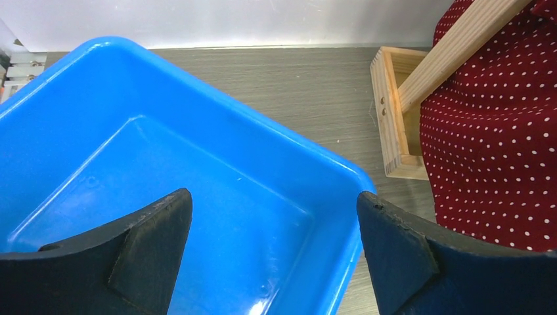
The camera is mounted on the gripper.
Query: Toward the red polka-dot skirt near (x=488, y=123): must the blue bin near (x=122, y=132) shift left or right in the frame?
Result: Right.
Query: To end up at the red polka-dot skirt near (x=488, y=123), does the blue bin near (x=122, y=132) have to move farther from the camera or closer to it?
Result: Closer.
